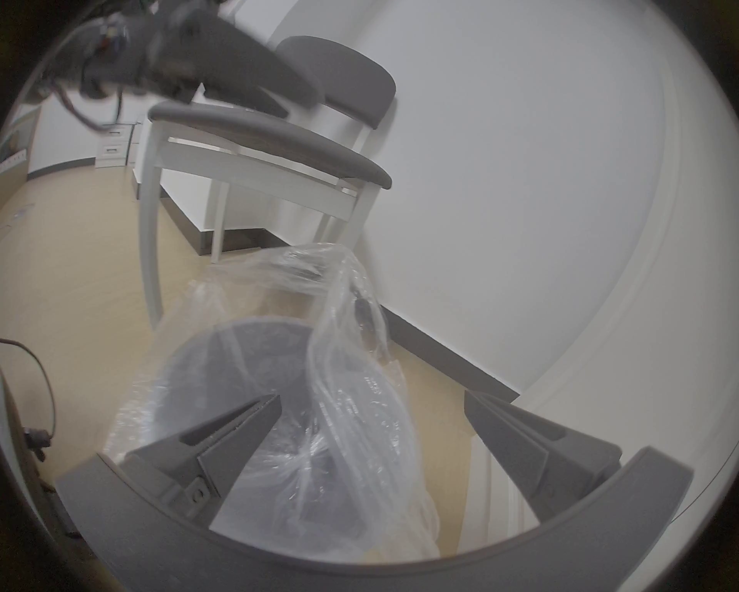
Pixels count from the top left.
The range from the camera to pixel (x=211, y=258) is 58.1 centimeters.
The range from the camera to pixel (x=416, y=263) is 59.8 centimeters.
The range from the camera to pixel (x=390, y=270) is 63.7 centimeters.
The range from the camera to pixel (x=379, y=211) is 59.6 centimeters.
